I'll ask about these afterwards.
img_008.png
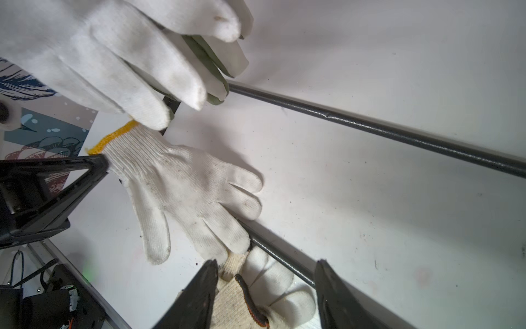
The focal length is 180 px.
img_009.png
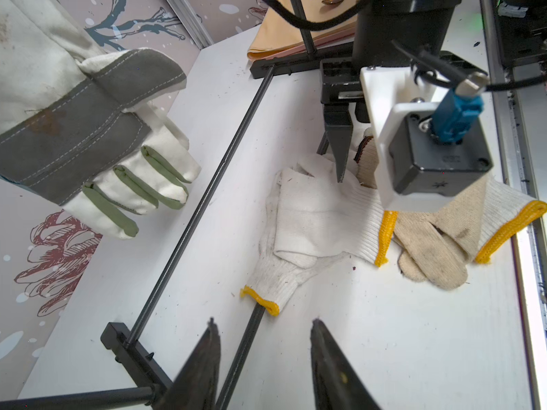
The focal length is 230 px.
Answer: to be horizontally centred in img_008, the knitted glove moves right.
